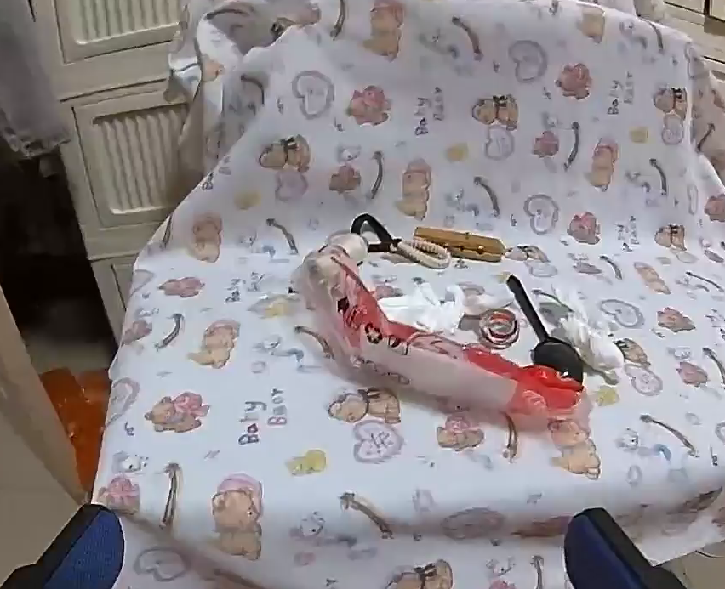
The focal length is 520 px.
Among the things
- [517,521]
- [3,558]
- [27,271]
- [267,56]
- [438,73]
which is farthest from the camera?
[27,271]

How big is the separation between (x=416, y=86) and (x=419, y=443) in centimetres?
26.0

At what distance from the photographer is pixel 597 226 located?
42.8cm

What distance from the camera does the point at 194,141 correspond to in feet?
1.488

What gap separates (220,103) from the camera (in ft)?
1.288

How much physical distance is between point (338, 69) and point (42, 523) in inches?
28.90

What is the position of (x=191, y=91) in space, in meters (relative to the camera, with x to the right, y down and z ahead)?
(-0.163, -0.202, 0.463)

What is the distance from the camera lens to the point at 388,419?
255 millimetres

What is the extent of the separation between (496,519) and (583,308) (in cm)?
17.6

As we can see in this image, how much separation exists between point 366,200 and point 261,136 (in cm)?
9.9

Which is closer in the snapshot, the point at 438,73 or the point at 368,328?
the point at 368,328

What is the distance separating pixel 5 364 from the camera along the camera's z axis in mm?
505

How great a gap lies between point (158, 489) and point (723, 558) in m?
0.775

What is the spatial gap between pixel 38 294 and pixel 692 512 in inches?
52.64

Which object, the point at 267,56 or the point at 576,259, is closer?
the point at 267,56

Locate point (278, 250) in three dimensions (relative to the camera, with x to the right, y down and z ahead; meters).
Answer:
(-0.065, -0.035, 0.405)

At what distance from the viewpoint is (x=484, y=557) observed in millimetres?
245

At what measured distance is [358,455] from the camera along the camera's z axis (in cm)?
23.4

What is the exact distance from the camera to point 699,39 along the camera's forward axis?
63.0cm

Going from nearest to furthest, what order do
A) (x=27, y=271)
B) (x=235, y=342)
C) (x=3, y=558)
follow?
1. (x=235, y=342)
2. (x=3, y=558)
3. (x=27, y=271)

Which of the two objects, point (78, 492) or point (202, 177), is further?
point (78, 492)

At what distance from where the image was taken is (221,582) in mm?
252

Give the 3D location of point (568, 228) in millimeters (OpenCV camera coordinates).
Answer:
(178, -61, 426)
